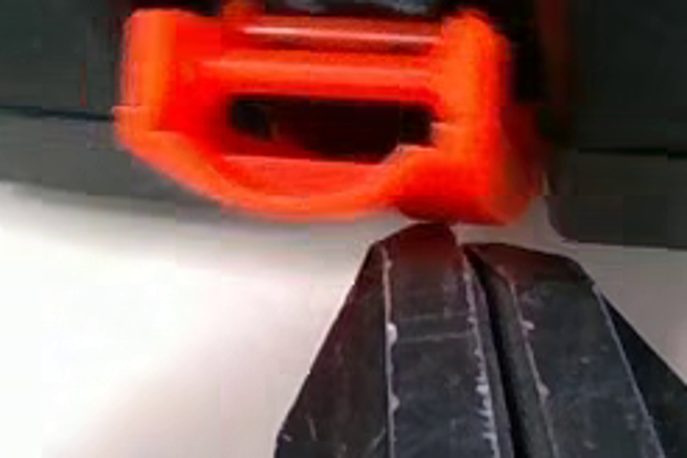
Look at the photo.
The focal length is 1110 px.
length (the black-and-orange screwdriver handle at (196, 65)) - 1.3 inches
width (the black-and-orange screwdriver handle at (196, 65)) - 0.6 inches
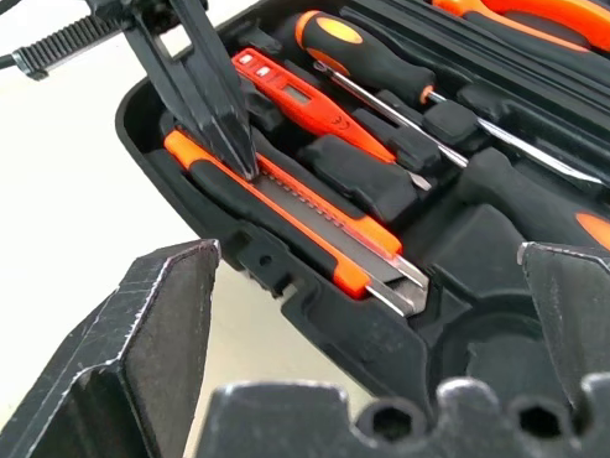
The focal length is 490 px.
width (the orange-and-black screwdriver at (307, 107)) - 0.7 inches
